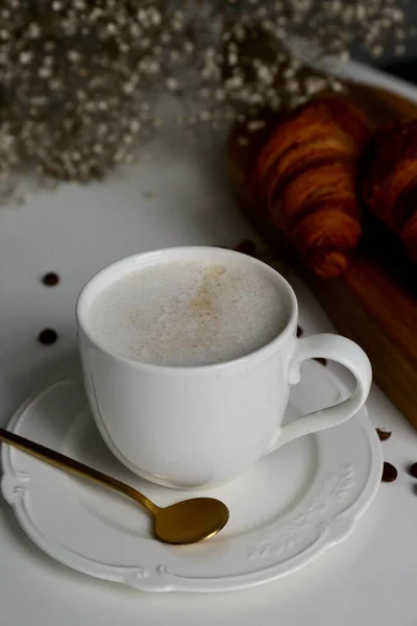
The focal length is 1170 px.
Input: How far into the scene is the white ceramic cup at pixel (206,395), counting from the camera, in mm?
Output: Around 436 millimetres
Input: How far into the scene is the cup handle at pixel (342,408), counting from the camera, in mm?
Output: Around 467 millimetres
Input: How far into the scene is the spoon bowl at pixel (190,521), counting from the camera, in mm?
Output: Around 456 millimetres
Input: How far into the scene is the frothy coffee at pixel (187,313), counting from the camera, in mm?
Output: Around 471 millimetres
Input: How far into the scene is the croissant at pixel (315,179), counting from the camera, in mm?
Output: Around 607 millimetres
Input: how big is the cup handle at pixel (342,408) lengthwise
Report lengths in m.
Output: Around 0.050 metres
